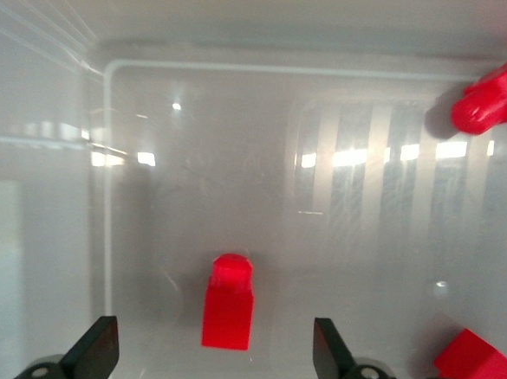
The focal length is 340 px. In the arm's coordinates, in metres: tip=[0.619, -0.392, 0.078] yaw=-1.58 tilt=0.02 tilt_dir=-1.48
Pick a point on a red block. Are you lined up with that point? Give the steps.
Red block: at (229, 298)
Going straight down, the gripper lands at: (219, 304)
Gap right in the picture ≈ 0.006 m
Gap up in the picture ≈ 0.003 m
Picture right, in the arm's axes = (cos(yaw), sin(yaw)) = (cos(-1.58), sin(-1.58)) = (-0.009, -1.000)
Picture up, in the arm's axes = (-sin(yaw), cos(yaw)) = (1.000, -0.009)
Move = gap right · picture right + gap up · picture up = 0.006 · (-0.009, -1.000) + 0.003 · (1.000, -0.009) = (0.003, -0.006) m
Target = tip + move = (0.619, -0.392) + (0.003, -0.006) = (0.622, -0.398) m
Length of the move = √(0.003² + (-0.006)²) = 0.007 m
Lined up (within 0.02 m)? 0.007 < 0.02, so yes
